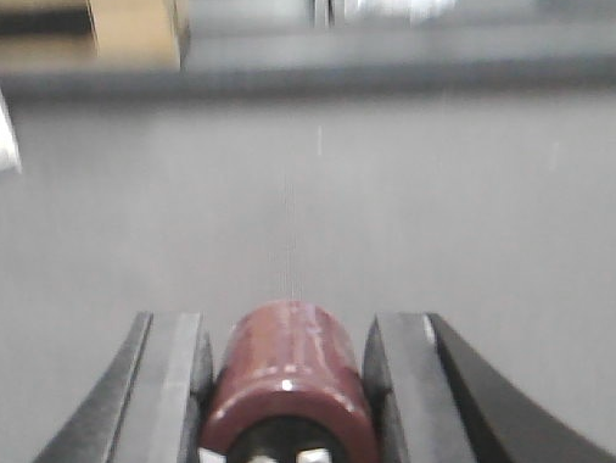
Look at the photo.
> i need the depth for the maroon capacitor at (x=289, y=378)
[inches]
4
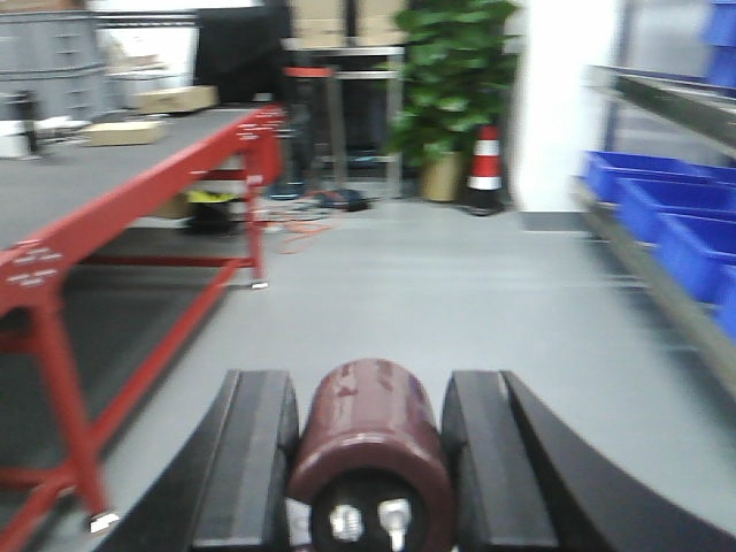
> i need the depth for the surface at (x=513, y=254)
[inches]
107
